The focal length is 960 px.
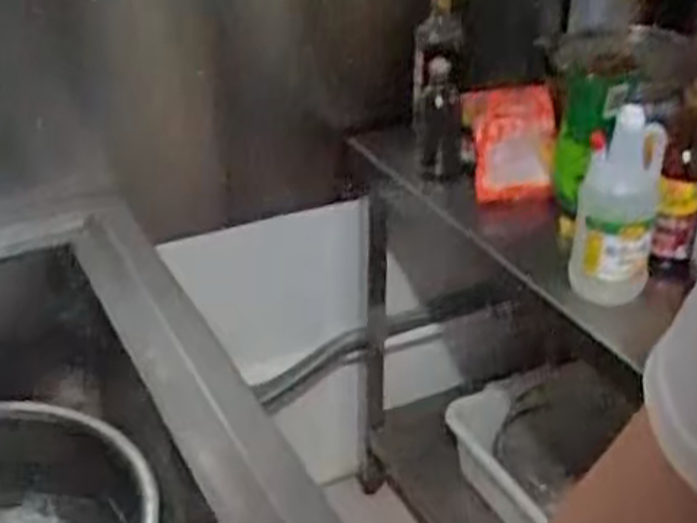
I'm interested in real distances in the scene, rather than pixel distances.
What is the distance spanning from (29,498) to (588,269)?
2.725ft

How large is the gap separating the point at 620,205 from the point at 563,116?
28.7cm

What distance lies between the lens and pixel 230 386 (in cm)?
119.6

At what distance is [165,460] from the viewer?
3.983 feet

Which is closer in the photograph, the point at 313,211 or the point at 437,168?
the point at 437,168

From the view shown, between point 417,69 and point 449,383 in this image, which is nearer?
point 417,69

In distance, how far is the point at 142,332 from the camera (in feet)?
3.591

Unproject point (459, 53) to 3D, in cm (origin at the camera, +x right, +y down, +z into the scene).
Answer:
(17.3, -32.4, 148.8)

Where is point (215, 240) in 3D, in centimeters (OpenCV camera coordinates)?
(-23.2, -3.7, 166.8)

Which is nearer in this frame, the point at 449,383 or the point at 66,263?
the point at 66,263

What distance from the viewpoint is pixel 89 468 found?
1.375 meters

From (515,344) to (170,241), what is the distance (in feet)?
2.915

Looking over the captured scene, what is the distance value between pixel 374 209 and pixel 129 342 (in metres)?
0.743

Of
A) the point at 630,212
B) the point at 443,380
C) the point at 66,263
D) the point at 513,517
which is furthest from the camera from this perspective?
the point at 443,380

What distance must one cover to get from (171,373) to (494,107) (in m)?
0.653

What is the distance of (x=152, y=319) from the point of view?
108.4 centimetres

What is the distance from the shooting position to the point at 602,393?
1.797 meters

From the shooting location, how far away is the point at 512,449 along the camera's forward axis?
5.777ft

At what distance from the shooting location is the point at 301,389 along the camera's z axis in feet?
6.141

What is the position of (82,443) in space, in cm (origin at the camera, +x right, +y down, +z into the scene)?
(-37.2, 25.5, 133.3)

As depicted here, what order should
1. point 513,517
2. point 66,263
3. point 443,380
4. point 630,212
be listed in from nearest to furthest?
1. point 630,212
2. point 66,263
3. point 513,517
4. point 443,380

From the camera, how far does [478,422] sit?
1.751 meters

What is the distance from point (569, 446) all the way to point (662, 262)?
670 mm
